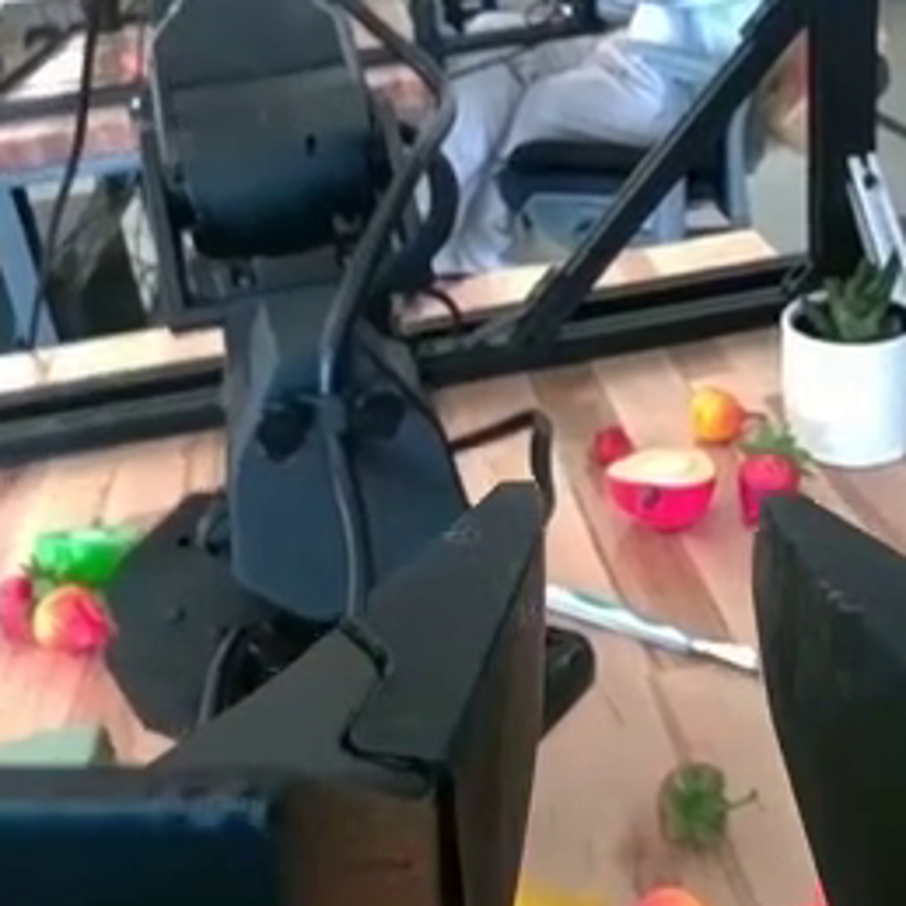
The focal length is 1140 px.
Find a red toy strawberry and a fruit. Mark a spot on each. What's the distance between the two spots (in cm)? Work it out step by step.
Red toy strawberry: at (771, 459), depth ≈ 58.3 cm
Fruit: at (655, 477), depth ≈ 57.4 cm
Offset in the image plane ≈ 6.1 cm
Depth offset = 58.3 - 57.4 = 0.9 cm
Distance = sqrt(offset in the image plane^2 + depth offset^2) = sqrt(6.1^2 + 0.9^2) = 6.2 cm
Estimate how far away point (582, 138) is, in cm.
219.0
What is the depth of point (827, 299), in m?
0.62
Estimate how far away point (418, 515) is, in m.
0.29
